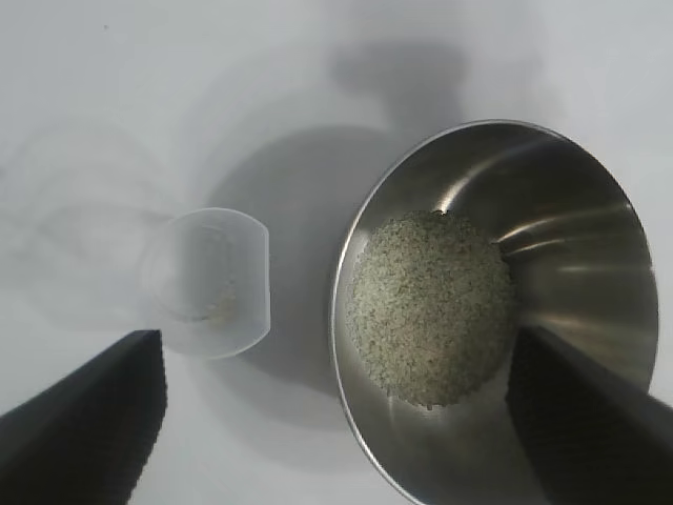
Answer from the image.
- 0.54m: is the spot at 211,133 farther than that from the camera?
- No.
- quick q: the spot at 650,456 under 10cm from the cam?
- Yes.
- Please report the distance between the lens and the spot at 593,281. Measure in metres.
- 0.34m.
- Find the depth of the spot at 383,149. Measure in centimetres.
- 37cm.
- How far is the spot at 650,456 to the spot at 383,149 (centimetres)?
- 31cm.
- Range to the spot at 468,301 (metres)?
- 0.37m.
